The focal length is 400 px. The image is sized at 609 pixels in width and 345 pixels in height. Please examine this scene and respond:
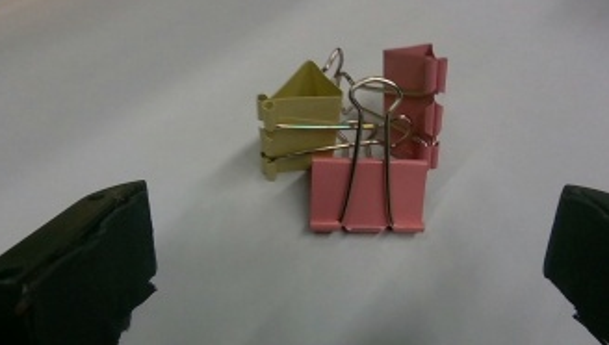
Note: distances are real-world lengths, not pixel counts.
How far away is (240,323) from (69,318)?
80 millimetres

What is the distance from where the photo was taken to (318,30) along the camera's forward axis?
218 millimetres

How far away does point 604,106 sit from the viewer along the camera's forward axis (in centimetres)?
19.7

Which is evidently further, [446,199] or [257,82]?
[257,82]

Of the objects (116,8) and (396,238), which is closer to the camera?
(396,238)

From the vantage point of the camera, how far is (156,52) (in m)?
0.203

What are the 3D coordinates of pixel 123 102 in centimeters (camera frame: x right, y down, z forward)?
(-8.2, -3.1, 18.5)

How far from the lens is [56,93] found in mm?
186

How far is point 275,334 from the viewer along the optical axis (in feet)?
0.440

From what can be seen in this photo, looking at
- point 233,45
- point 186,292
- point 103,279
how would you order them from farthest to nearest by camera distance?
point 233,45 → point 186,292 → point 103,279

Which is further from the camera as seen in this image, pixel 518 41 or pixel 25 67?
pixel 518 41

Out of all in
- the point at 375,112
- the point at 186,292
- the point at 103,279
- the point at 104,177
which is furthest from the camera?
the point at 375,112

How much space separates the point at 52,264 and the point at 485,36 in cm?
23.1

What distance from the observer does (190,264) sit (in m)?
0.146

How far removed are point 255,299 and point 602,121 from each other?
0.183 metres

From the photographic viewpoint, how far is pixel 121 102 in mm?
185

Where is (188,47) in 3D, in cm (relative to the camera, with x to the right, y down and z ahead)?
(-5.9, -6.3, 20.6)

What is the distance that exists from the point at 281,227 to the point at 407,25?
0.461 ft

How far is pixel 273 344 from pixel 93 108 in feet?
0.426

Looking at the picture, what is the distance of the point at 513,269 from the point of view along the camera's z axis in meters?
0.150

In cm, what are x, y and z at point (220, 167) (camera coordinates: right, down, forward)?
(-3.5, -0.2, 16.8)

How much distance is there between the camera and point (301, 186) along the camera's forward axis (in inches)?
6.50

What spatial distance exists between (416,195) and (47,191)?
14.3cm
